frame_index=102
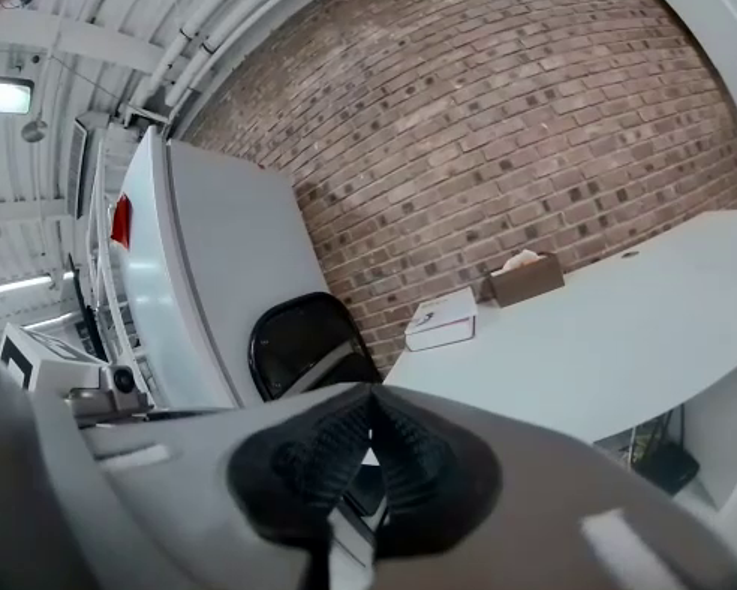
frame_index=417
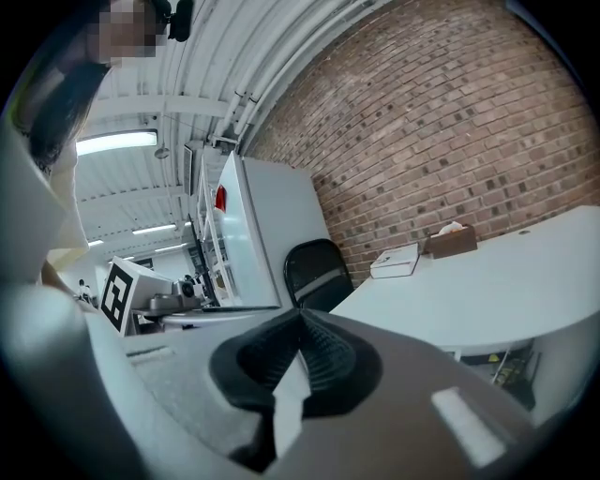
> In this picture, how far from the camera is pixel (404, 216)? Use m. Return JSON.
{"result_m": 0.658}
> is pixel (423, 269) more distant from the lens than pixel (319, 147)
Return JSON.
{"result": false}
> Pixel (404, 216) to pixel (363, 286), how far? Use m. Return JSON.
{"result_m": 0.452}
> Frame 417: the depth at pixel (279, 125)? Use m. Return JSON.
{"result_m": 1.206}
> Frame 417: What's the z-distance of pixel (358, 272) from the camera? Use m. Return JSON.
{"result_m": 0.920}
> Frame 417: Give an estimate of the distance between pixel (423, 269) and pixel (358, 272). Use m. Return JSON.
{"result_m": 0.485}
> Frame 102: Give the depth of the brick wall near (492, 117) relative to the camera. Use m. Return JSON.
{"result_m": 0.579}
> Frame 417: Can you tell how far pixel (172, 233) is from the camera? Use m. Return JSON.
{"result_m": 2.930}
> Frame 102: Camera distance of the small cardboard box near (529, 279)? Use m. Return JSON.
{"result_m": 0.558}
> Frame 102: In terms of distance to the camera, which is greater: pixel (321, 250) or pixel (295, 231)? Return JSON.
{"result": "pixel (321, 250)"}
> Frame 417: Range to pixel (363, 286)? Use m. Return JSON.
{"result_m": 0.543}
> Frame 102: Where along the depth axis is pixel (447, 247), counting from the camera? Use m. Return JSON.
{"result_m": 0.753}
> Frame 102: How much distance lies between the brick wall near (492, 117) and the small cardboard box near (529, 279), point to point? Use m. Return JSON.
{"result_m": 0.561}
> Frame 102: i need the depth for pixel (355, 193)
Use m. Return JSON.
{"result_m": 0.832}
